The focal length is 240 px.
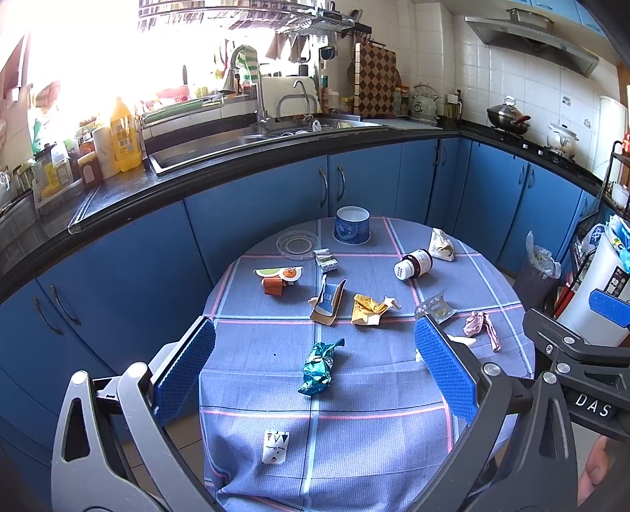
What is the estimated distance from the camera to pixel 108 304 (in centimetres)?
36.6

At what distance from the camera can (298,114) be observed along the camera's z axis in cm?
94.6

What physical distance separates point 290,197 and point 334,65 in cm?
97.9

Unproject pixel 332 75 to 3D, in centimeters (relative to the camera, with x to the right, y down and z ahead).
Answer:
(9.8, -94.4, 103.3)

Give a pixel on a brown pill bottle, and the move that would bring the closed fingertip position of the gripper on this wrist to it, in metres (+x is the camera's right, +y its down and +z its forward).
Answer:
(412, 264), offset (0.170, -0.016, 0.265)

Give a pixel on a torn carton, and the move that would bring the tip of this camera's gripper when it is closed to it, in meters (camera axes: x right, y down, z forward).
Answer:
(328, 299), offset (0.023, 0.038, 0.253)

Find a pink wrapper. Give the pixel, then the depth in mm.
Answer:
[478, 323], 308 mm

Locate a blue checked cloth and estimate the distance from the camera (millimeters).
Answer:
(355, 394), 258 millimeters

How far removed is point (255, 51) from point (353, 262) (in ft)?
2.55

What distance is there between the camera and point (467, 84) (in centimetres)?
124.2

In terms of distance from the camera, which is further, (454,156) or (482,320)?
(454,156)

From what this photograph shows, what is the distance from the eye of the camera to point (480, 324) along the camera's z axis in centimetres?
30.7

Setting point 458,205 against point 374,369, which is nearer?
point 374,369

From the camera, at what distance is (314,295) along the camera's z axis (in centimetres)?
39.7

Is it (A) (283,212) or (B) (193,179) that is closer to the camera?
(B) (193,179)

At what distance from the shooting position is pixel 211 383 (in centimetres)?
26.8

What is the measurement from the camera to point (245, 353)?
1.016ft

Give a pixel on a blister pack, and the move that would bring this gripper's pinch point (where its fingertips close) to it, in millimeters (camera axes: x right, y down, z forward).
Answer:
[435,307], offset (198, 53, 225)

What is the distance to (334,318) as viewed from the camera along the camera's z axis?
0.35 m

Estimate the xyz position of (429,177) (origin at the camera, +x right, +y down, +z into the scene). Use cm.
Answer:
(56.0, -37.0, 105.0)

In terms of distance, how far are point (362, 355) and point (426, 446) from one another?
0.506 feet

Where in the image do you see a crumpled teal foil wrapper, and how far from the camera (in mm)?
[318, 367], 266 mm

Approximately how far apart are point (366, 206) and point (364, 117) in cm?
65.0
